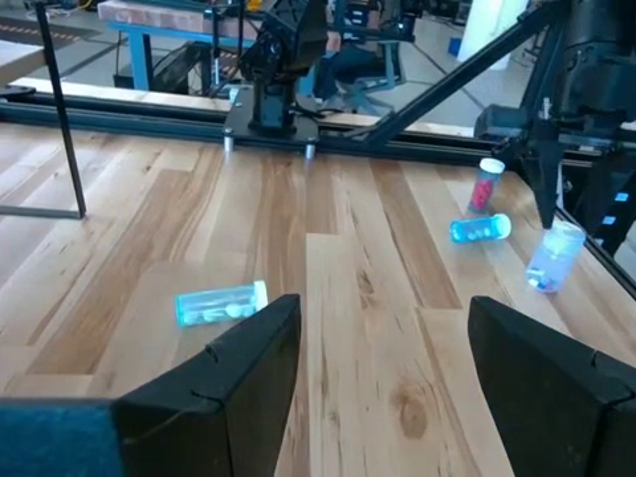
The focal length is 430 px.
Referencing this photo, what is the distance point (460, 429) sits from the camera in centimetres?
26.0

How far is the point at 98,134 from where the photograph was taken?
1.875 ft

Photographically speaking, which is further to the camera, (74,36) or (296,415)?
(74,36)

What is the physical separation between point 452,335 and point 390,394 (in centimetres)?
8.0

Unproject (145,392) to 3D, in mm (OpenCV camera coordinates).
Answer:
(-24, 22, 62)

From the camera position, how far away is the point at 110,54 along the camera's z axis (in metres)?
3.67

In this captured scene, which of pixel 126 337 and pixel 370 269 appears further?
pixel 370 269

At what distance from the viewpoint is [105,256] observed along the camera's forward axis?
1.212 feet

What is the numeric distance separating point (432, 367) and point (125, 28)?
1.56 metres

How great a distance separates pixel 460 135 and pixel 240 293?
1.658 ft

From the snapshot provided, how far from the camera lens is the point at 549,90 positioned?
0.55 m

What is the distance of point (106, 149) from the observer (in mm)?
537

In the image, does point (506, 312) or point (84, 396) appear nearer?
point (506, 312)

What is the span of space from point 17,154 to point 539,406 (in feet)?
1.91

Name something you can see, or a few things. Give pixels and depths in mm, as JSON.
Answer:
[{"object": "upright bottle", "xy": [553, 256], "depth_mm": 365}, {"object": "pink bottle", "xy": [486, 187], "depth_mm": 481}]

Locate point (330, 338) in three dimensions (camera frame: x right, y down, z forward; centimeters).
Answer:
(1.0, 7.3, 31.5)

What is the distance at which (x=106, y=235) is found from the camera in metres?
0.39

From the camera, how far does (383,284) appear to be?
14.67 inches
